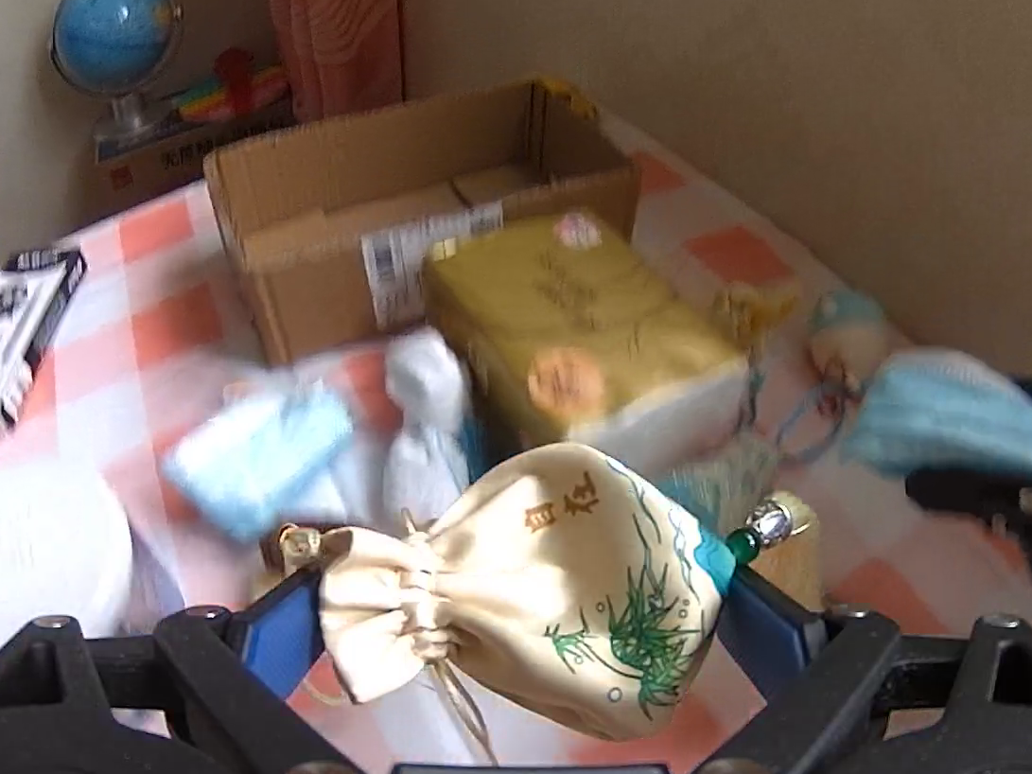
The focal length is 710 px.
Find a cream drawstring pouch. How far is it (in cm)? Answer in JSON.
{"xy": [561, 583], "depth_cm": 13.5}
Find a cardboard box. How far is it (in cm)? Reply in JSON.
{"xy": [329, 212], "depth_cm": 44.1}
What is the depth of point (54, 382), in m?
0.352
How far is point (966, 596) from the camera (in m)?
0.270
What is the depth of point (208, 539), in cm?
29.0
